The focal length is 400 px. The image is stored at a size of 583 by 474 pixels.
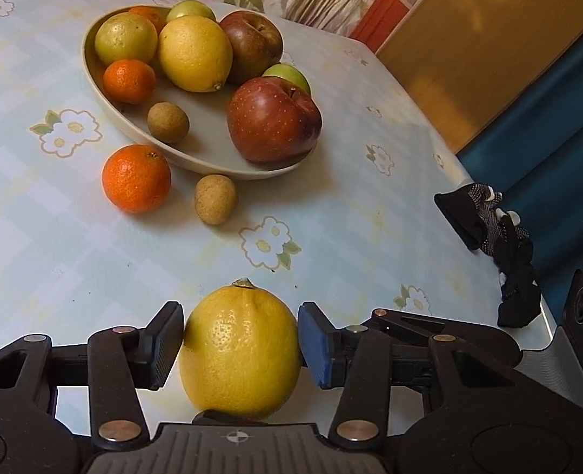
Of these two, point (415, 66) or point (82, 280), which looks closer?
point (82, 280)

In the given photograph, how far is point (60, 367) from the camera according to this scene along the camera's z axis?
0.083 m

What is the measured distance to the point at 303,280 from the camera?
0.262 meters

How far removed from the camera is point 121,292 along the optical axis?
0.187m

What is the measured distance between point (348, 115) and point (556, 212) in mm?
544

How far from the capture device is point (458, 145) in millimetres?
912

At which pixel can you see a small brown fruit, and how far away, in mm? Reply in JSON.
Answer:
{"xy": [215, 199], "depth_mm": 227}

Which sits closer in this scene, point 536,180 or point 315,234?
point 315,234

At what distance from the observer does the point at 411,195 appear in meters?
0.413

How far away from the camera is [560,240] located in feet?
2.215

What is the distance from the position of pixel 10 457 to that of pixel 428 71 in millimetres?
918

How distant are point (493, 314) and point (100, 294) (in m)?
0.379

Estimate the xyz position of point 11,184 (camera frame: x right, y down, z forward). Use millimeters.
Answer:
(-148, -27, 176)

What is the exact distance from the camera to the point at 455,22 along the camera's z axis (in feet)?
2.307

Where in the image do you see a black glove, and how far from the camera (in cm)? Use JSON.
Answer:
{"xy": [490, 229], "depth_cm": 45.2}

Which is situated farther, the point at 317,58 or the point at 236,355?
the point at 317,58

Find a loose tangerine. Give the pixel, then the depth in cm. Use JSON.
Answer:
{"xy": [137, 179], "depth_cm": 19.4}

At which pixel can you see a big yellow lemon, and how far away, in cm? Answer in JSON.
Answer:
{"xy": [241, 369], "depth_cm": 13.6}

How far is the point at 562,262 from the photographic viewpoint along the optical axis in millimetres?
664

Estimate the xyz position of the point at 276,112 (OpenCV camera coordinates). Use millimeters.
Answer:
(-8, -78, 248)

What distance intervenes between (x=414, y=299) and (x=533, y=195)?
0.582 meters

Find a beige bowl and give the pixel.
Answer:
[117, 110]
